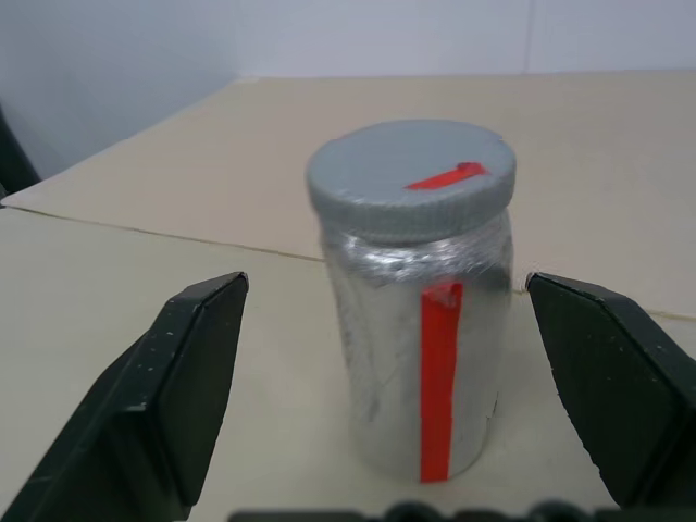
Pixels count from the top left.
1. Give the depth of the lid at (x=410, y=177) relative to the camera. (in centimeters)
9.5 cm
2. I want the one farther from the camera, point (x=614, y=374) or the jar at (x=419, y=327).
The jar at (x=419, y=327)
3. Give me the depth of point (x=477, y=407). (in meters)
0.124 m
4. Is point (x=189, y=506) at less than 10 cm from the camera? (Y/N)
Y
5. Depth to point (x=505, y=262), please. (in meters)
0.103 m
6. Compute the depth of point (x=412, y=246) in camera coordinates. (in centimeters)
9.1 cm
